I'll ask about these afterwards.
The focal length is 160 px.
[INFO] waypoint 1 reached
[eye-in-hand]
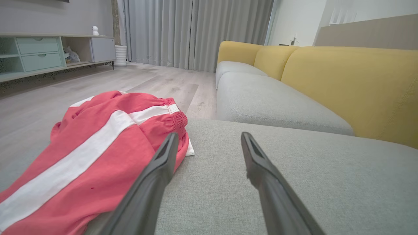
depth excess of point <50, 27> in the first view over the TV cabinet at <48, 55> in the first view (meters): 0.25
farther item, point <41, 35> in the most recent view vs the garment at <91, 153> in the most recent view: point <41, 35> in the most recent view
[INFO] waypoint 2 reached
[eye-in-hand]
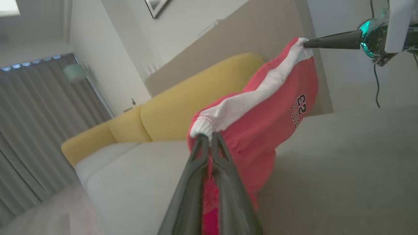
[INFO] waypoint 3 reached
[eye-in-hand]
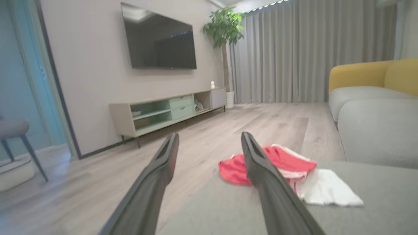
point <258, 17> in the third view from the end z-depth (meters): 3.13
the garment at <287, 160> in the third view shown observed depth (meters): 0.36
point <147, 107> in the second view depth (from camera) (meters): 1.30
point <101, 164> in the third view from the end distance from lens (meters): 0.20
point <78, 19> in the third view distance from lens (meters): 1.46
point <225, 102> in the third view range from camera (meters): 3.08
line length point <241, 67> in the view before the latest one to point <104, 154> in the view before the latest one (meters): 1.72
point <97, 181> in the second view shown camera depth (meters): 0.94
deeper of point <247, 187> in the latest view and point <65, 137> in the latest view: point <65, 137> in the latest view
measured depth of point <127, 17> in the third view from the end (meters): 3.15
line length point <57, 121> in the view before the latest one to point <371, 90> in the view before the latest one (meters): 3.80
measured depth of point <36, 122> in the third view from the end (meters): 0.98
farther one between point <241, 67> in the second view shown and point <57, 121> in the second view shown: point <57, 121> in the second view shown
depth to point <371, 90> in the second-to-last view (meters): 0.75
